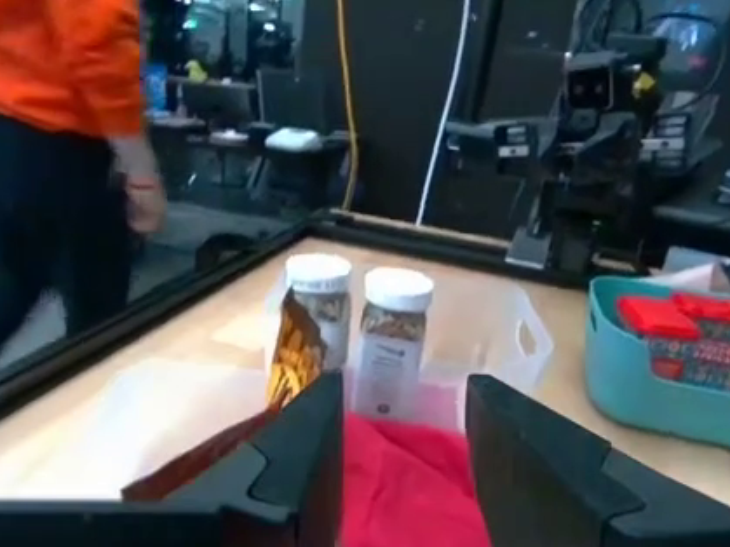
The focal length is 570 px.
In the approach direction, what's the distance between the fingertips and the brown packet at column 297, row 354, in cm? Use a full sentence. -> The brown packet at column 297, row 354 lies ahead of the gripper tips, along the gripper axis, by 16.1 cm.
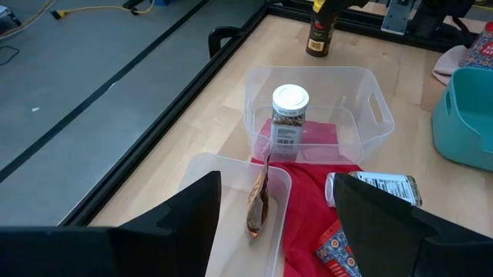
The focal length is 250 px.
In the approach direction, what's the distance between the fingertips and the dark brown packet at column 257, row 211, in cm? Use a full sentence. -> The dark brown packet at column 257, row 211 lies ahead of the gripper tips, along the gripper axis, by 13.8 cm.
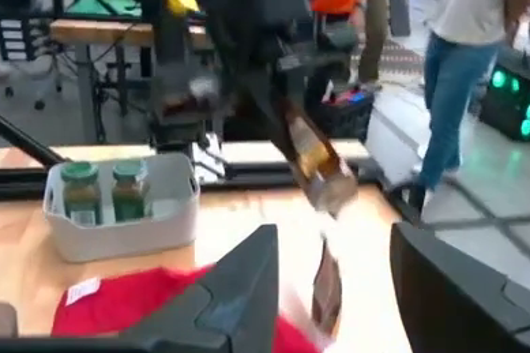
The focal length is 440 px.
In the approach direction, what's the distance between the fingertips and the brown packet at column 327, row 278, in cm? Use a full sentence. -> The brown packet at column 327, row 278 lies ahead of the gripper tips, along the gripper axis, by 31.3 cm.
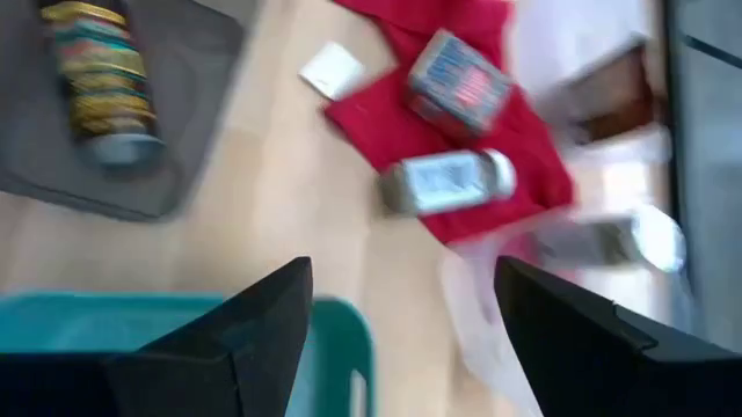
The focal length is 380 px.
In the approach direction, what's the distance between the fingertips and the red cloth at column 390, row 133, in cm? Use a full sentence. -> The red cloth at column 390, row 133 lies ahead of the gripper tips, along the gripper axis, by 24.7 cm.
